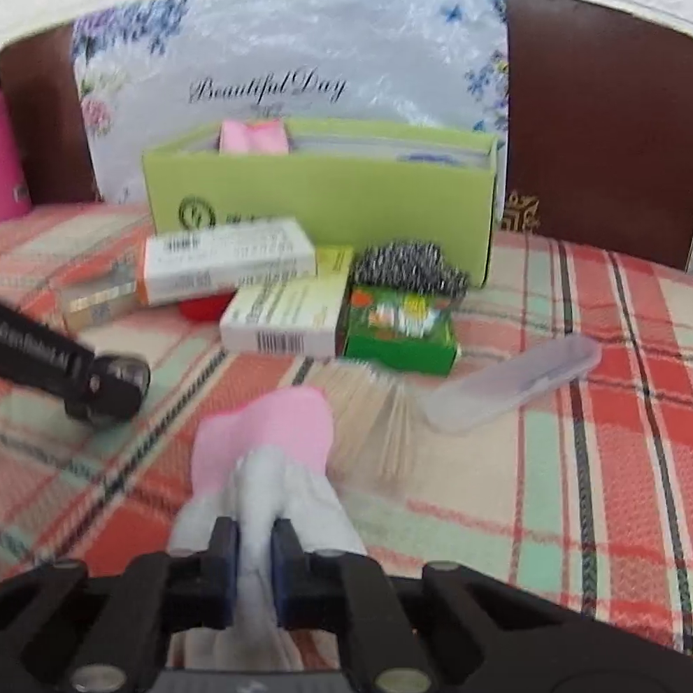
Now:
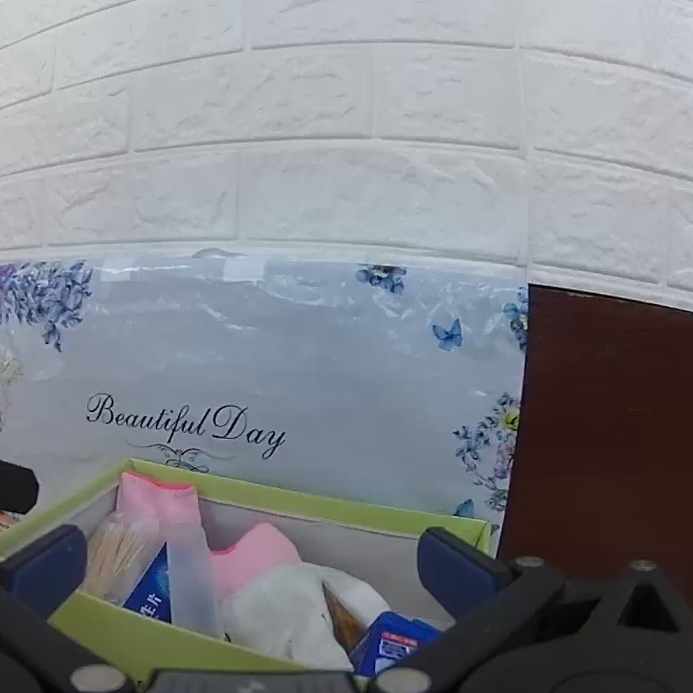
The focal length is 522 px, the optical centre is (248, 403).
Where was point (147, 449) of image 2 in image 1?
[242, 110]
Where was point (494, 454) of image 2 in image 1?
[494, 91]
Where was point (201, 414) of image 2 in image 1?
[283, 77]
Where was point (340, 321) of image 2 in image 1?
[377, 7]
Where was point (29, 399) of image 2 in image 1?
[137, 97]
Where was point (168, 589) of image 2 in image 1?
hidden
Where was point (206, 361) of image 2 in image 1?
[284, 41]
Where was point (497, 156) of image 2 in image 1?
out of view
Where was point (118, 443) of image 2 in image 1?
[217, 109]
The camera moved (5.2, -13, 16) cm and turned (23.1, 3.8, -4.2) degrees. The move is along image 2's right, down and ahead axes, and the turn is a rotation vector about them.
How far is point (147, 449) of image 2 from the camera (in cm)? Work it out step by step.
Same point in image 1: (242, 110)
Lens distortion: too large to triangulate
Depth by eye ~ 41.2 cm
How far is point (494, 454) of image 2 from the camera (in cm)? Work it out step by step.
Same point in image 1: (494, 91)
Lens distortion: too large to triangulate
Depth by eye ~ 30.7 cm
